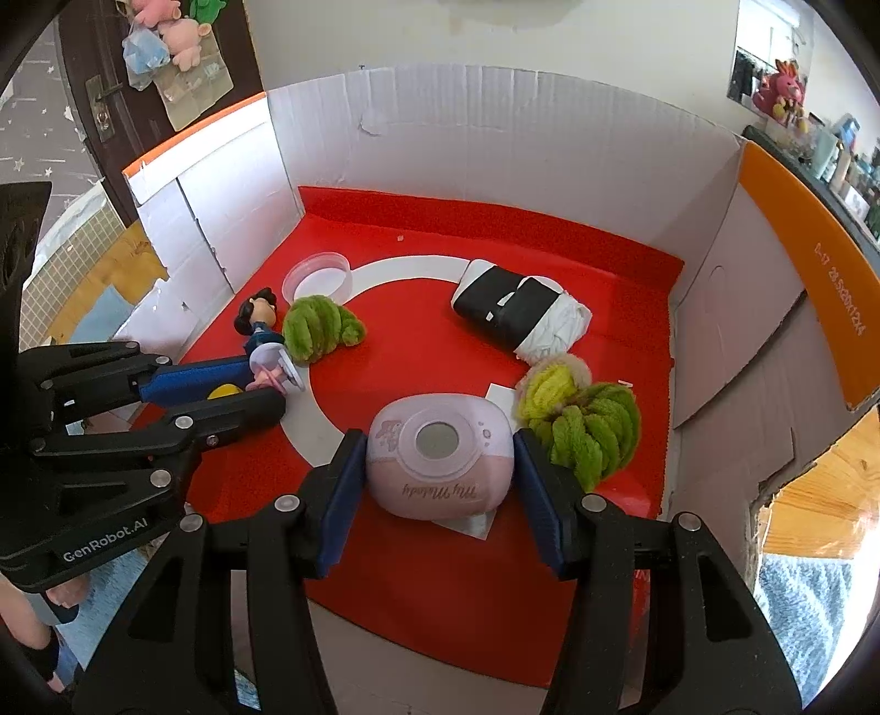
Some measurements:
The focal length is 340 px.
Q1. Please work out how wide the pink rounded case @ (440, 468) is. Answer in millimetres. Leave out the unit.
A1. 47

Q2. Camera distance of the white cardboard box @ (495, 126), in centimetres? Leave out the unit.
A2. 13.9

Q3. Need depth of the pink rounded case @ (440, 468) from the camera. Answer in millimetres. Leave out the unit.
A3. 98

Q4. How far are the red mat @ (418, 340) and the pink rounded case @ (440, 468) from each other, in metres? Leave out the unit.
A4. 0.073

